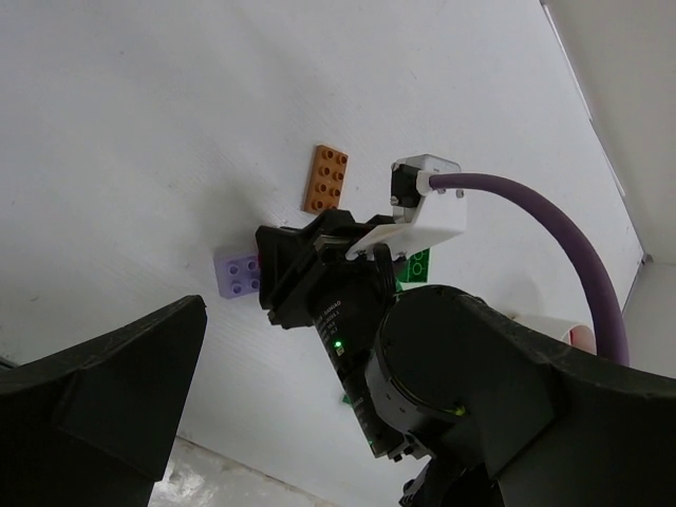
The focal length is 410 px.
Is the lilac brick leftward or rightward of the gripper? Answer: left
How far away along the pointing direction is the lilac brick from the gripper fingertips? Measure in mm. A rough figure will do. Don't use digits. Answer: one hundred eighteen millimetres
